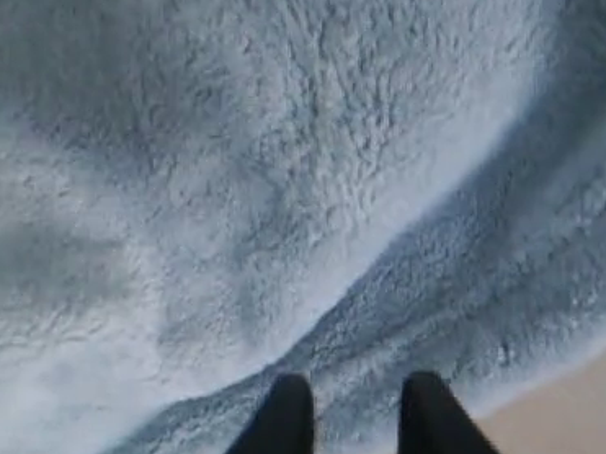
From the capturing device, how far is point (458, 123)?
157mm

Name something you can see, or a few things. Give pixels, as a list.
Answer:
- towel (332, 106)

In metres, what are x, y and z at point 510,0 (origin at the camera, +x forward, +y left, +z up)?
(0.150, -0.039, 0.043)

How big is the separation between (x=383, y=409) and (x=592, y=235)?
0.06m

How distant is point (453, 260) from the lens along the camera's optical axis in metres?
0.16

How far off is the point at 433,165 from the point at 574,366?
48mm

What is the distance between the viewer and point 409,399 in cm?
10.6

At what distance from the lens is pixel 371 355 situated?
0.18 metres

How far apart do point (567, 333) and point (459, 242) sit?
0.03 meters

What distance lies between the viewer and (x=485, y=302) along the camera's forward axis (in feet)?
0.53

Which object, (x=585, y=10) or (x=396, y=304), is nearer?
(x=585, y=10)

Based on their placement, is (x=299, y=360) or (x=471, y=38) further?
(x=299, y=360)

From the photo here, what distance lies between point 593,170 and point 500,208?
0.02 meters

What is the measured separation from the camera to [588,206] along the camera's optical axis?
0.15 metres

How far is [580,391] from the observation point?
6.08 inches

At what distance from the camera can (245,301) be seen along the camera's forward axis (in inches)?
7.31

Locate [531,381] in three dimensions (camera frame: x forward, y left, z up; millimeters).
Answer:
(158, -46, -31)
